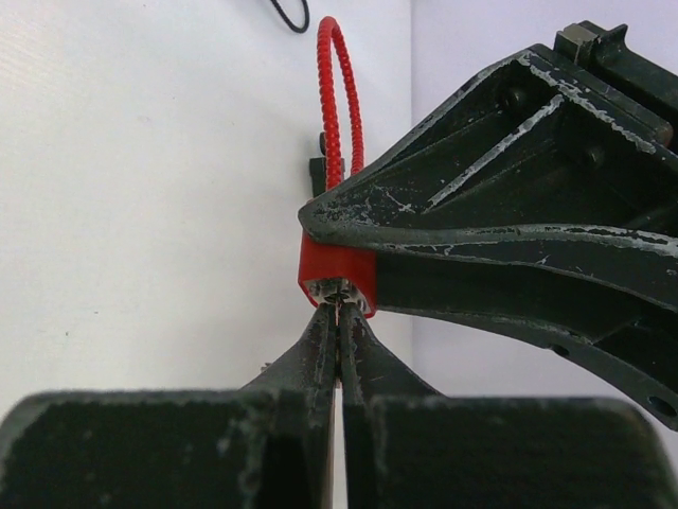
Q: How far does the key at [337, 314] lie from the point of view of this shot?
A: Approximately 12.9 centimeters
Q: Give me the depth of pixel [623, 333].
A: Approximately 13.8 centimeters
Q: How much further from the camera does pixel [146, 305] appear to be than pixel [468, 253]?
A: Approximately 21.2 centimeters
Q: Which is the far one, pixel [85, 34] or pixel [462, 340]?
A: Pixel [462, 340]
Q: Can you tell me whether pixel [3, 182] or pixel [359, 368] is closer to the camera?
A: Pixel [359, 368]
Q: distance from pixel [468, 253] to the key at [337, 314]?
A: Approximately 4.0 centimeters
